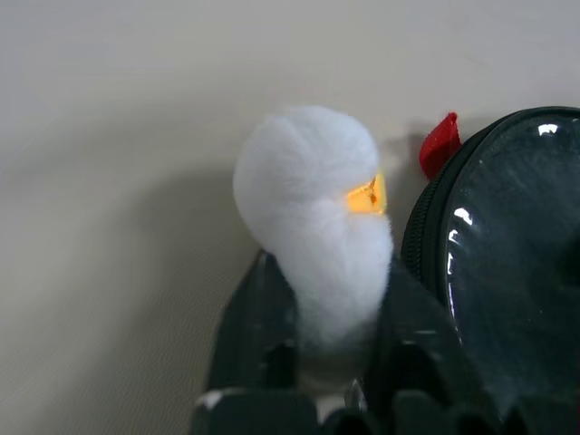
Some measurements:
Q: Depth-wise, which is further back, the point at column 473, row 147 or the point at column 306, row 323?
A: The point at column 473, row 147.
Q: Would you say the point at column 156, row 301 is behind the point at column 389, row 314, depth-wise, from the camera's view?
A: Yep.
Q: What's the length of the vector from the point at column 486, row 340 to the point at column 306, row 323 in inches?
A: 2.6 inches.
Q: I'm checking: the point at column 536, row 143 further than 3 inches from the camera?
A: Yep.
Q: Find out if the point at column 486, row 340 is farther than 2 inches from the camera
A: Yep.
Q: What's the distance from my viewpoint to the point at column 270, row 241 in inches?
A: 2.8 inches.
